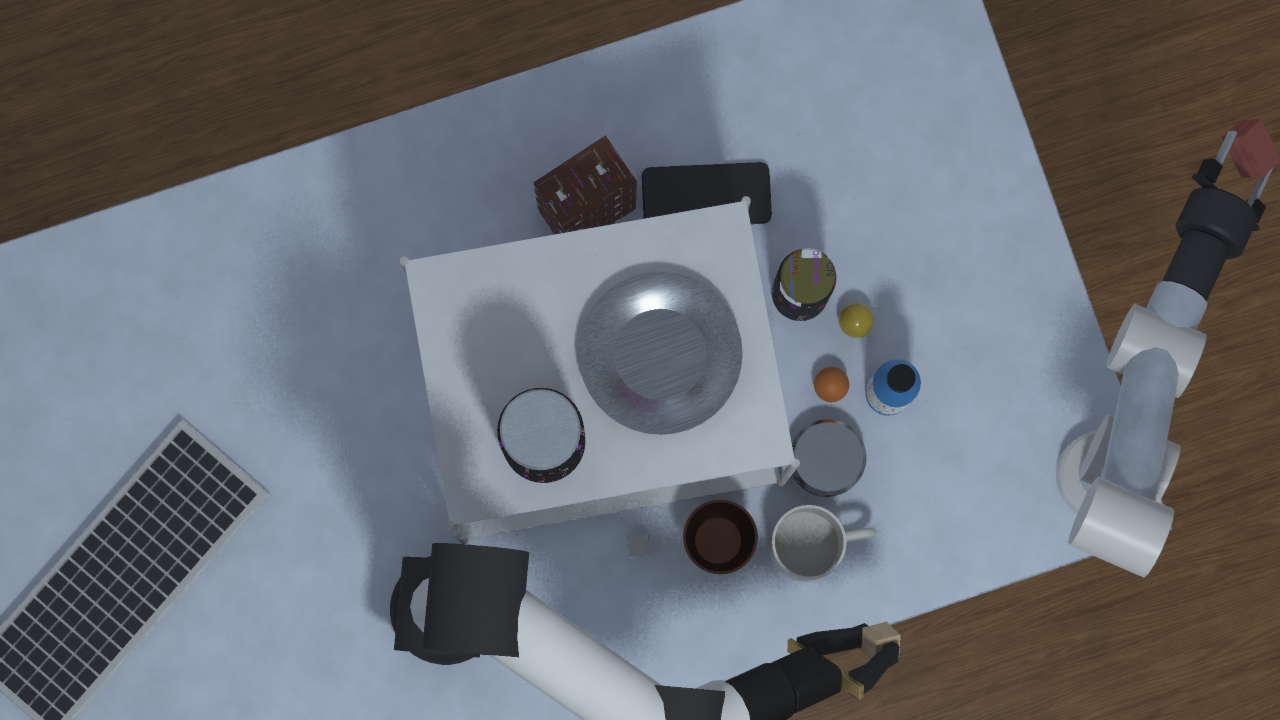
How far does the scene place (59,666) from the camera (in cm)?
313.3

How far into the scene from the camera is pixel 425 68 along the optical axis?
419.0 centimetres

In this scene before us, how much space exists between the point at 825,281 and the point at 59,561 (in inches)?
35.63

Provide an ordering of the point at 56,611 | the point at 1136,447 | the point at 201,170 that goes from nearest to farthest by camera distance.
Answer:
the point at 1136,447 < the point at 56,611 < the point at 201,170

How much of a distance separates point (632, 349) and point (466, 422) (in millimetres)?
186

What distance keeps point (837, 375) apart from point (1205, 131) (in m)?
1.25

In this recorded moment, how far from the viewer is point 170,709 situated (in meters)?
3.14

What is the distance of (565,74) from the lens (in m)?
3.23

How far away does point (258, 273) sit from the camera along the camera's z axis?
320.1 centimetres

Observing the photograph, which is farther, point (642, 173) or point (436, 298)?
point (642, 173)

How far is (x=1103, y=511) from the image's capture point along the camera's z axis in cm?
282.2

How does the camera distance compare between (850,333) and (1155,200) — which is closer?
(850,333)

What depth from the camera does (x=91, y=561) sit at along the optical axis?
3.14m

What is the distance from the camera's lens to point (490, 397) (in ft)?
9.55

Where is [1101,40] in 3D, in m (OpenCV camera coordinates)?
(0.685, -0.474, 4.202)

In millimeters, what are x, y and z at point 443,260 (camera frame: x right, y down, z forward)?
(-203, -103, 2927)

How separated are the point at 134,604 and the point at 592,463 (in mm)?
587

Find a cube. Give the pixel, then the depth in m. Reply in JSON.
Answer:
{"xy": [878, 638], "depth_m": 2.925}
